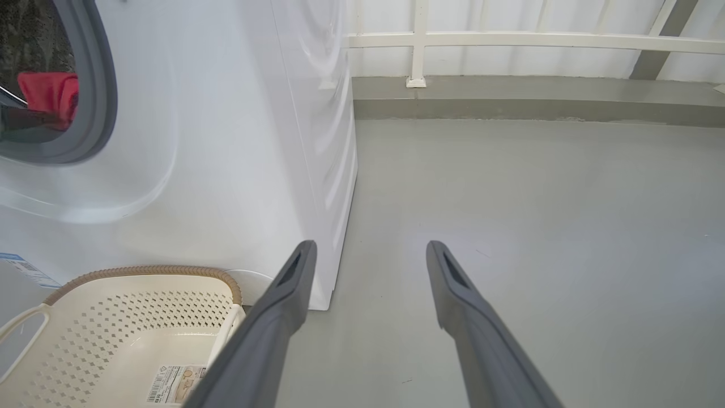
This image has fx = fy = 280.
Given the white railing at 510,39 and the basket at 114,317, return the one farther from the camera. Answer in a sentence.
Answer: Of the two, the white railing at 510,39 and the basket at 114,317, the farther is the white railing.
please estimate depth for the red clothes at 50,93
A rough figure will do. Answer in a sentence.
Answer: From the viewpoint of this photo, the red clothes at 50,93 is 32 centimeters away.
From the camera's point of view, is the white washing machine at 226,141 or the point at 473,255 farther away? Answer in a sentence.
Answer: Of the pair the point at 473,255 and the white washing machine at 226,141, the one farther out is the point at 473,255.
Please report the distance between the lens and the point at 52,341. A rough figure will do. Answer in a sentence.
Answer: Looking through the camera, the point at 52,341 is about 37 centimeters away.
